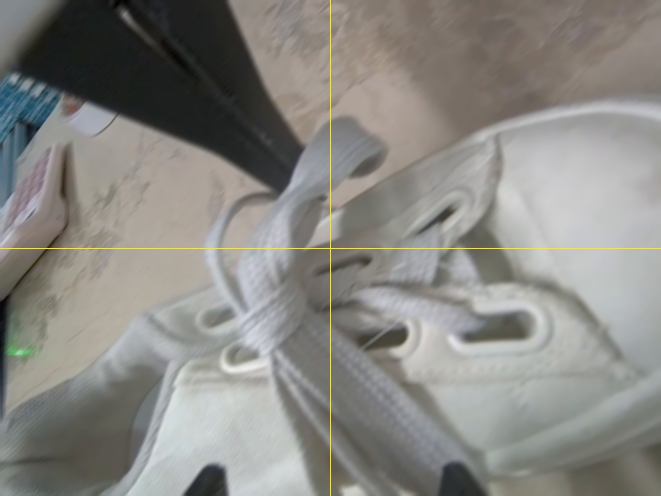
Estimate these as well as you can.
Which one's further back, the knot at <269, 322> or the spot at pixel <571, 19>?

The spot at pixel <571, 19>

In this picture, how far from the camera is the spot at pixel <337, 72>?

Approx. 24.6 cm

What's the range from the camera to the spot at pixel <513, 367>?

Approx. 10.4 cm

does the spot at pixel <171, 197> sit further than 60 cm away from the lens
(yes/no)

No

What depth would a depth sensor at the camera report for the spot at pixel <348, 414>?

Approx. 11.1 cm

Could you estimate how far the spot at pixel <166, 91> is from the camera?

Approx. 9.8 cm

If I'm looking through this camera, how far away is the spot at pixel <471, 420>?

Approx. 10.8 cm

